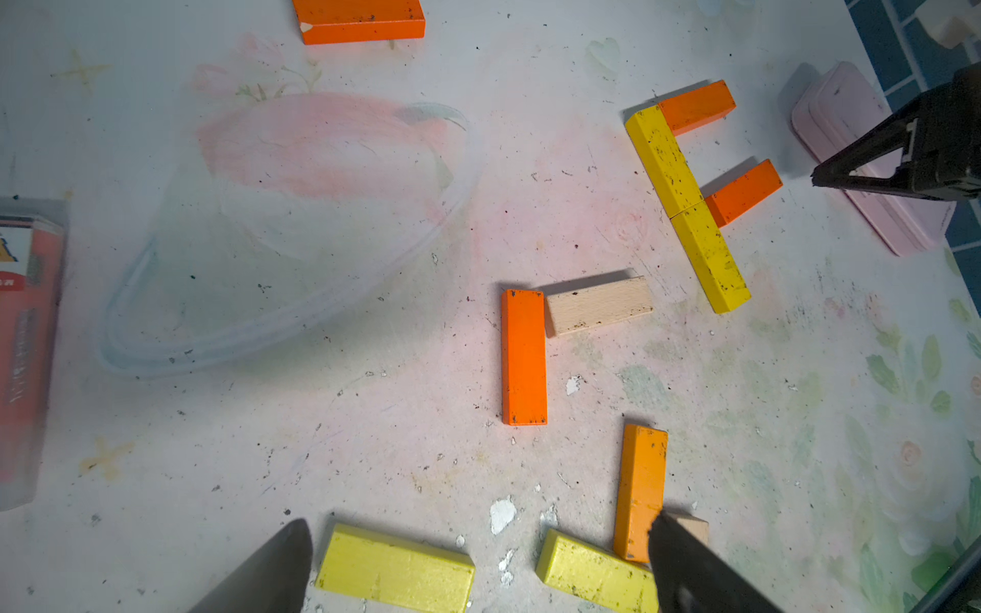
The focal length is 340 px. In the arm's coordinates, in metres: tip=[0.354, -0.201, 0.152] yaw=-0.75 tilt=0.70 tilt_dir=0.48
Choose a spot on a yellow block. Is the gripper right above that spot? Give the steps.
Yellow block: pixel (386, 569)
Spot straight below the gripper: (423, 446)
Error right in the image: about -0.021 m
Error up in the image: about -0.062 m
Image right, in the arm's axes = (cos(yaw), sin(yaw)) = (cos(-0.75), sin(-0.75)) = (0.732, -0.682)
Image up, in the arm's axes = (-sin(yaw), cos(yaw)) = (0.682, 0.732)
Move = error right * image right + error up * image up = -0.021 * (0.732, -0.682) + (-0.062) * (0.682, 0.732) = (-0.058, -0.031) m
Goal = tip + move = (0.354, -0.201) + (-0.058, -0.031) = (0.296, -0.232) m
Length of the move = sqrt((-0.058)^2 + (-0.031)^2) = 0.066 m
Lined up (within 0.02 m)? 0.066 >= 0.02, so no
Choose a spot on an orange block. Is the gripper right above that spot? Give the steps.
Orange block: pixel (522, 305)
Spot straight below the gripper: (423, 446)
Error right in the image: about 0.065 m
Error up in the image: about 0.089 m
Image right, in the arm's axes = (cos(yaw), sin(yaw)) = (cos(-0.75), sin(-0.75)) = (0.732, -0.682)
Image up, in the arm's axes = (-sin(yaw), cos(yaw)) = (0.682, 0.732)
Move = error right * image right + error up * image up = 0.065 * (0.732, -0.682) + 0.089 * (0.682, 0.732) = (0.108, 0.021) m
Goal = tip + move = (0.354, -0.201) + (0.108, 0.021) = (0.462, -0.180) m
Length of the move = sqrt(0.108^2 + 0.021^2) = 0.110 m
Lined up (within 0.02 m)? 0.110 >= 0.02, so no
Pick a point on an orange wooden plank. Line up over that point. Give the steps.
Orange wooden plank: pixel (757, 184)
Spot straight below the gripper: (423, 446)
Error right in the image: about 0.295 m
Error up in the image: about 0.207 m
Image right, in the arm's axes = (cos(yaw), sin(yaw)) = (cos(-0.75), sin(-0.75)) = (0.732, -0.682)
Image up, in the arm's axes = (-sin(yaw), cos(yaw)) = (0.682, 0.732)
Move = error right * image right + error up * image up = 0.295 * (0.732, -0.682) + 0.207 * (0.682, 0.732) = (0.357, -0.050) m
Goal = tip + move = (0.354, -0.201) + (0.357, -0.050) = (0.711, -0.251) m
Length of the move = sqrt(0.357^2 + (-0.050)^2) = 0.360 m
Lined up to begin with (within 0.02 m)? 0.360 >= 0.02, so no
